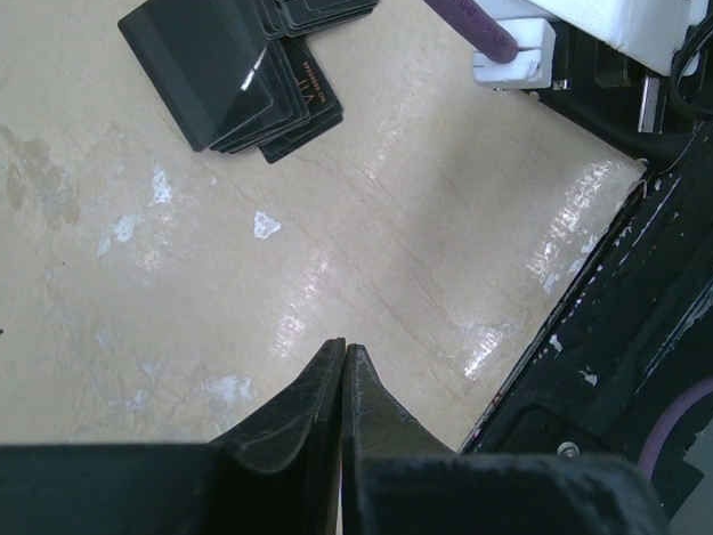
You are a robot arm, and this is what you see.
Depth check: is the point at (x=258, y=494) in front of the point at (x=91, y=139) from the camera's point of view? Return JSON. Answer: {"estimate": true}
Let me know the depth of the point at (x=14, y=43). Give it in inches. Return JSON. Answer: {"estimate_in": 12.1}
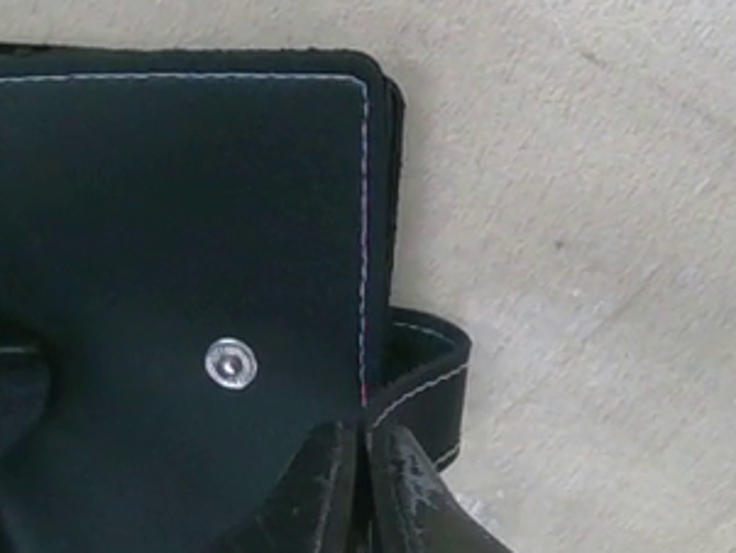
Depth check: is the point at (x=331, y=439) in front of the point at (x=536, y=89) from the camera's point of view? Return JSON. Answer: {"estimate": true}
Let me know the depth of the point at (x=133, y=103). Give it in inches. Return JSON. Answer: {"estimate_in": 6.4}
